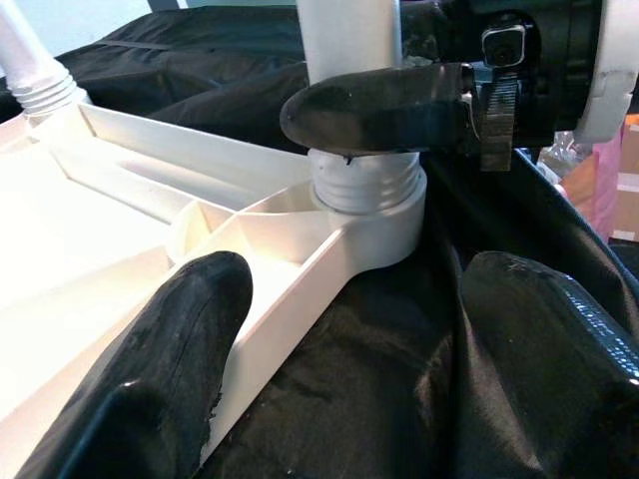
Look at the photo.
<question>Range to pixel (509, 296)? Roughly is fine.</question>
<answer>3 in</answer>
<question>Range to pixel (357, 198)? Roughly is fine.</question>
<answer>5 in</answer>
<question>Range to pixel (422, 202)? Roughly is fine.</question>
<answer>6 in</answer>
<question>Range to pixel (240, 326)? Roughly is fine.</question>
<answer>4 in</answer>
